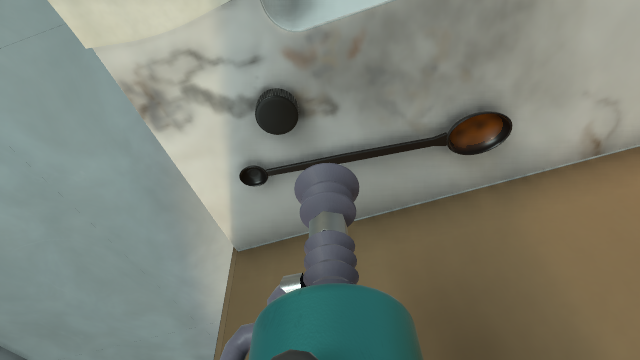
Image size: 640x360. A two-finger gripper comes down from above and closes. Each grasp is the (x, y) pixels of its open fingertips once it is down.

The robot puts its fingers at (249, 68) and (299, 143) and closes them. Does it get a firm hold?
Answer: Yes

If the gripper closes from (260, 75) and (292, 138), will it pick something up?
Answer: Yes

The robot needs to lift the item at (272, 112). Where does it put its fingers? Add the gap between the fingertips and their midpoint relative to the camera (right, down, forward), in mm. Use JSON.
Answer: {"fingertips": [[241, 105], [313, 112]], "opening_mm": 54, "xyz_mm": [-32, -54, 246]}

